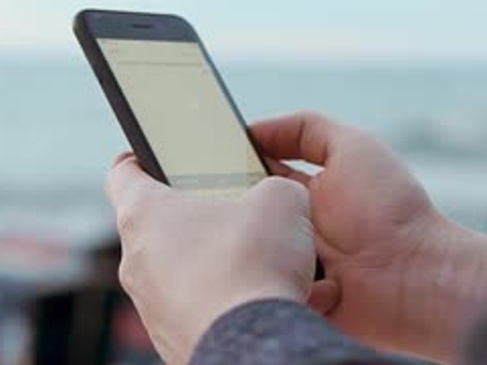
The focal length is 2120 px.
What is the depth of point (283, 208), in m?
0.724
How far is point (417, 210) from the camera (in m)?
0.928
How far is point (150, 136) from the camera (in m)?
0.882
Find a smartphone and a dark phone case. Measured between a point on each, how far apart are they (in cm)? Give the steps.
Smartphone: at (170, 101), depth ≈ 91.3 cm
Dark phone case: at (118, 93), depth ≈ 89.3 cm
Gap in the image plane ≈ 2.1 cm
Depth gap = 91.3 - 89.3 = 2.0 cm
Distance = √(gap in the image plane² + depth gap²) = √(2.1² + 2.0²) = 2.9 cm
